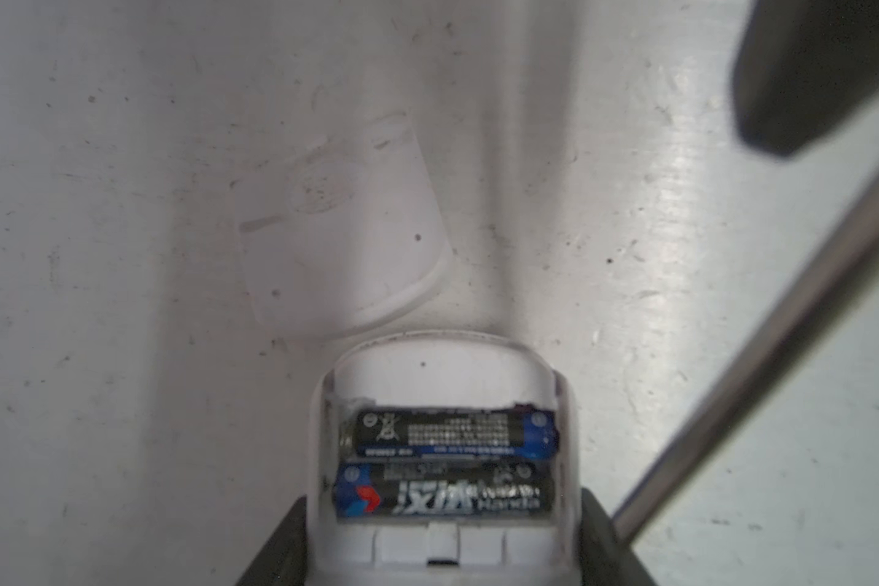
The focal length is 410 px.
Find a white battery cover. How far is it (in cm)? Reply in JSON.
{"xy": [341, 242], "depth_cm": 10.0}
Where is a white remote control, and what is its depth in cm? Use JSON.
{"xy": [442, 574], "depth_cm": 7.2}
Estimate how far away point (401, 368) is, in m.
0.081
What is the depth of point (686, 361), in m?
0.095
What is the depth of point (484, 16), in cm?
10.1
